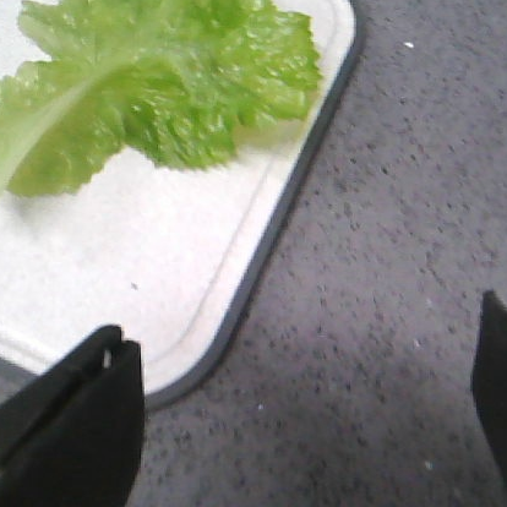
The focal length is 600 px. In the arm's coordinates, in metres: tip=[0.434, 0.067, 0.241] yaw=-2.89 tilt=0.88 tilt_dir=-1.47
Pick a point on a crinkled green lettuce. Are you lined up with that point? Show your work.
Crinkled green lettuce: pixel (165, 63)
Where the gripper would land if lowered straight down: (250, 446)
Offset right in the picture: about -0.043 m
Offset up in the picture: about 0.145 m
Picture right, in the arm's axes = (cos(yaw), sin(yaw)) = (cos(-2.89), sin(-2.89)) = (-0.969, -0.249)
Picture up, in the arm's axes = (-sin(yaw), cos(yaw)) = (0.249, -0.969)
Move = offset right * picture right + offset up * picture up = -0.043 * (-0.969, -0.249) + 0.145 * (0.249, -0.969) = (0.078, -0.130) m
New position = tip + move = (0.434, 0.067) + (0.078, -0.130) = (0.512, -0.063) m
Length of the move = sqrt(0.078^2 + (-0.130)^2) = 0.152 m
Lined up (within 0.02 m)? 0.152 >= 0.02, so no
